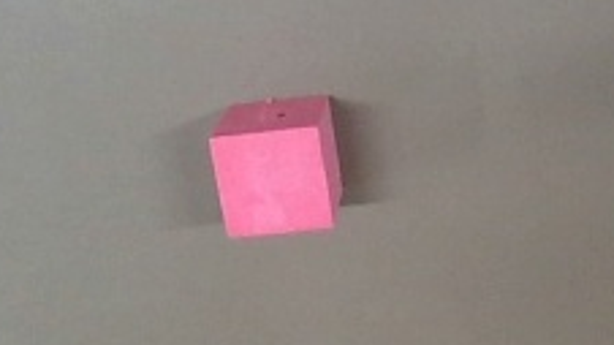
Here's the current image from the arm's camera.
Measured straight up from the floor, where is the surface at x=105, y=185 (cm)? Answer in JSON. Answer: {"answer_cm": 0.0}
